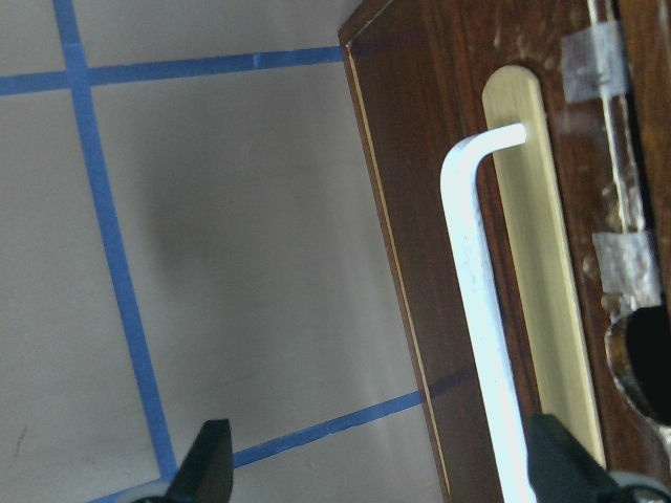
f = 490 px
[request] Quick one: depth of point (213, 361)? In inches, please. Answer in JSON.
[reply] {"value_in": 11.7}
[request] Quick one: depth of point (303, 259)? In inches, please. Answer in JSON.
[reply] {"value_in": 12.3}
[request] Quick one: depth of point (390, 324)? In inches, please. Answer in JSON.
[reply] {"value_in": 13.1}
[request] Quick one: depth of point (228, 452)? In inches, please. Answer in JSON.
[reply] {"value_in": 5.5}
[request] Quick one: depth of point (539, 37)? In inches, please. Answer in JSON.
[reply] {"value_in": 6.4}
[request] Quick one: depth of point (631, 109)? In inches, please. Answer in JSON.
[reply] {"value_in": 5.4}
